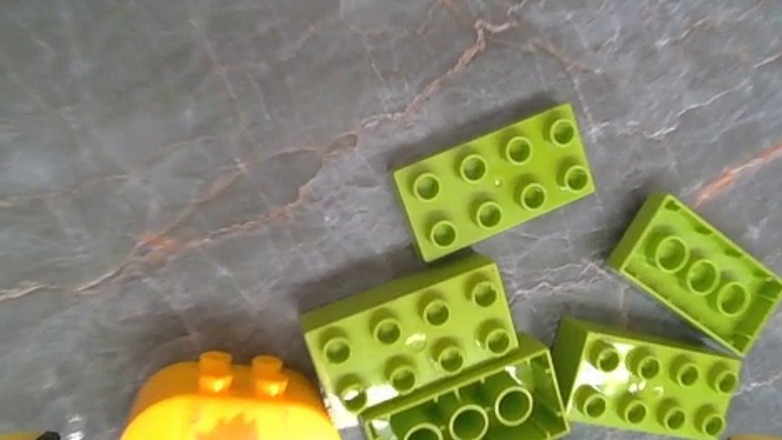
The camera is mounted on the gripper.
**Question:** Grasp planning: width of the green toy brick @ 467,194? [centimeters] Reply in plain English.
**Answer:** To fit around the green toy brick @ 467,194, the fingers should spread 3.0 centimeters.

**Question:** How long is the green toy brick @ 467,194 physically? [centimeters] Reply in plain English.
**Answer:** Tip to tip, the green toy brick @ 467,194 measures about 6.3 centimeters.

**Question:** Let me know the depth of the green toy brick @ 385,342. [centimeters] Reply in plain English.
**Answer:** From the look of it, the green toy brick @ 385,342 is 19.8 centimeters from the camera.

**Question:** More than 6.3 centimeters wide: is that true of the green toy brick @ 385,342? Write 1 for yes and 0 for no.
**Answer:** 0

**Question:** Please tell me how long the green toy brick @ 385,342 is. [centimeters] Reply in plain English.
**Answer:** Physically, the green toy brick @ 385,342 is about 6.2 centimeters in length.

